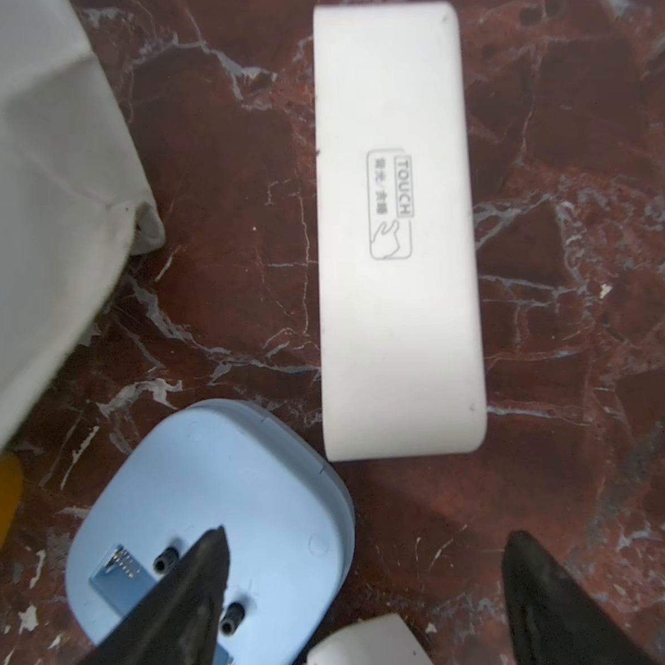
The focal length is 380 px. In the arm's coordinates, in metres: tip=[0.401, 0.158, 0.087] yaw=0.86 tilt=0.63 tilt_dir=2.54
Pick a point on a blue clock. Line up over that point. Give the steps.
Blue clock: at (210, 503)
Where the gripper would land: (376, 479)
Error right in the image ~ -0.057 m
Error up in the image ~ -0.001 m
Image right, in the arm's axes = (cos(yaw), sin(yaw)) = (cos(0.86), sin(0.86)) = (0.652, 0.758)
Image up, in the arm's axes = (-sin(yaw), cos(yaw)) = (-0.758, 0.652)
Move = error right * image right + error up * image up = -0.057 * (0.652, 0.758) + (-0.001) * (-0.758, 0.652) = (-0.036, -0.044) m
New position = tip + move = (0.401, 0.158) + (-0.036, -0.044) = (0.365, 0.114) m
Distance to move = sqrt((-0.036)**2 + (-0.044)**2) = 0.057 m
Lined up already (within 0.02 m)? 0.057 >= 0.02, so no
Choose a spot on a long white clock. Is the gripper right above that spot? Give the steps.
Long white clock: at (399, 235)
Where the gripper would land: (376, 479)
Error right in the image ~ 0.009 m
Error up in the image ~ 0.078 m
Image right, in the arm's axes = (cos(yaw), sin(yaw)) = (cos(0.86), sin(0.86)) = (0.652, 0.758)
Image up, in the arm's axes = (-sin(yaw), cos(yaw)) = (-0.758, 0.652)
Move = error right * image right + error up * image up = 0.009 * (0.652, 0.758) + 0.078 * (-0.758, 0.652) = (-0.053, 0.058) m
New position = tip + move = (0.401, 0.158) + (-0.053, 0.058) = (0.348, 0.216) m
Distance to move = sqrt((-0.053)**2 + 0.058**2) = 0.079 m
Lined up (within 0.02 m)? 0.079 >= 0.02, so no
